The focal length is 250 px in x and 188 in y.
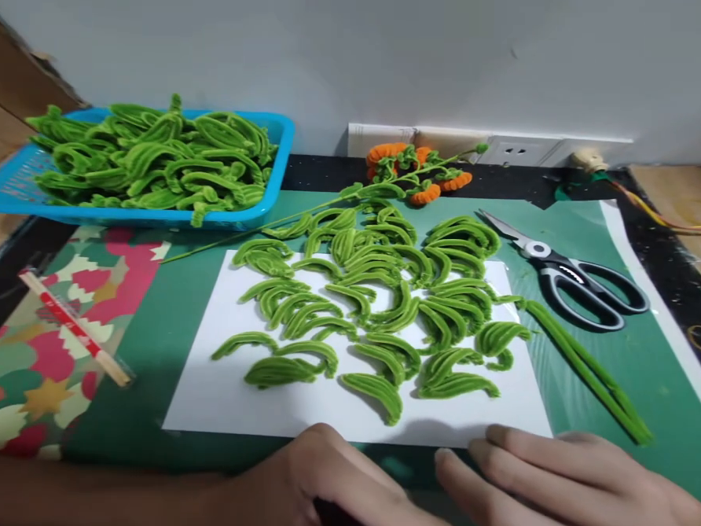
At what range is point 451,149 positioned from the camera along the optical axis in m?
0.335

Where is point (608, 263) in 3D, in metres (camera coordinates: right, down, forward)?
(0.283, 0.000, 0.290)

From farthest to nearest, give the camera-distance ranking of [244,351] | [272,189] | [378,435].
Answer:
[272,189]
[244,351]
[378,435]

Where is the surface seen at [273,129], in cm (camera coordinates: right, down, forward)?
(-9.4, -21.2, 30.6)

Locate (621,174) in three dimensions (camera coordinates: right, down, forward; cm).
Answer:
(36.2, -15.7, 35.9)

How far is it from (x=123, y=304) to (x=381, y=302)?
0.821 feet

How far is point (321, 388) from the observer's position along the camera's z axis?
0.201 m

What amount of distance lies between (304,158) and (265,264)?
224mm

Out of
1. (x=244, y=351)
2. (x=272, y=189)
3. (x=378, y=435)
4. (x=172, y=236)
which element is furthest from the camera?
(x=172, y=236)

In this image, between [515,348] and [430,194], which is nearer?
[515,348]

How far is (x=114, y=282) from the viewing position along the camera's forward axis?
24.4 centimetres

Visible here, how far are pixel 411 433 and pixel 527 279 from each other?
0.219 metres

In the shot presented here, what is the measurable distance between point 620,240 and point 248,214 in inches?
15.99

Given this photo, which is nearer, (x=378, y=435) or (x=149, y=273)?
(x=378, y=435)

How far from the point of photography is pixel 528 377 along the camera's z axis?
21.7 centimetres

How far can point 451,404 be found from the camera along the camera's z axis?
0.202 meters

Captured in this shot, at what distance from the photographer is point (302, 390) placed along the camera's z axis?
196 mm

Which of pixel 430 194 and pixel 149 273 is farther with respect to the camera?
pixel 430 194

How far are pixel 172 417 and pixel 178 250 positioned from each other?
0.662 ft

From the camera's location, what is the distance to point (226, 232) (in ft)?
0.932

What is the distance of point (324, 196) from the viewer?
0.325m

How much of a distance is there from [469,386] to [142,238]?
1.222 ft

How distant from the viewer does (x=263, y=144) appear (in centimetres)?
27.8
